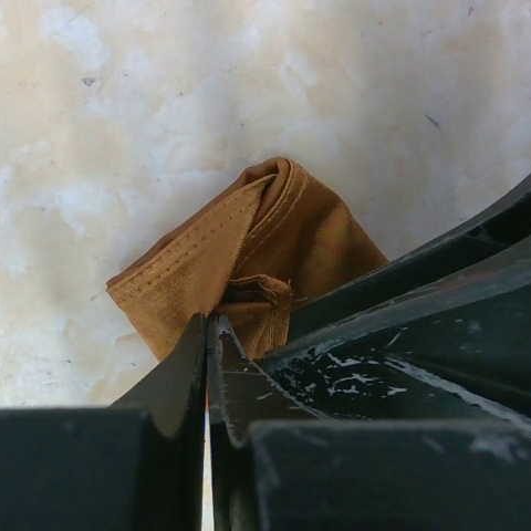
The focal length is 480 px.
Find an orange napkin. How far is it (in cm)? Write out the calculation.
Pixel: (274, 243)
Edge pixels: (151, 346), (339, 197)
Apparent span = sqrt((339 - 151)^2 + (346 - 197)^2) = 240 px
Actual span ≈ 8.5 cm
Depth = focal length * actual span / apparent span = 480 * 8.5 / 240 = 17.0 cm
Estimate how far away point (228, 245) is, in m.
0.157
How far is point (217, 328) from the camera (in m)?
0.132
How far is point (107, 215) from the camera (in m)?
0.172
